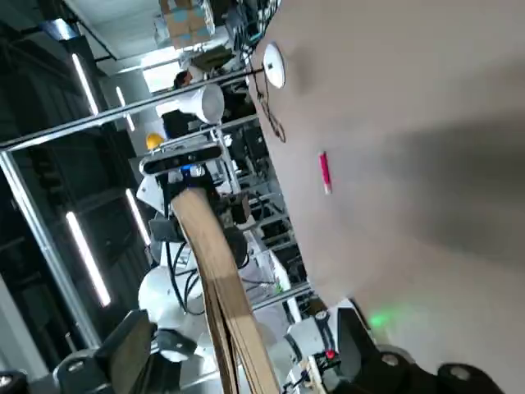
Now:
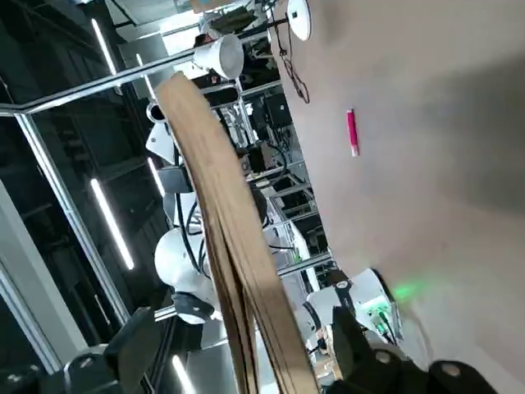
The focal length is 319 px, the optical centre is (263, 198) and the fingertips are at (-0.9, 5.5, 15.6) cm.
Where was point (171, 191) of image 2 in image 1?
[161, 240]
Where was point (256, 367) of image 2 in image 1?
[239, 393]
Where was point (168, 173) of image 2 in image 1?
[159, 225]
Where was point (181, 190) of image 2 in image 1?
[171, 239]
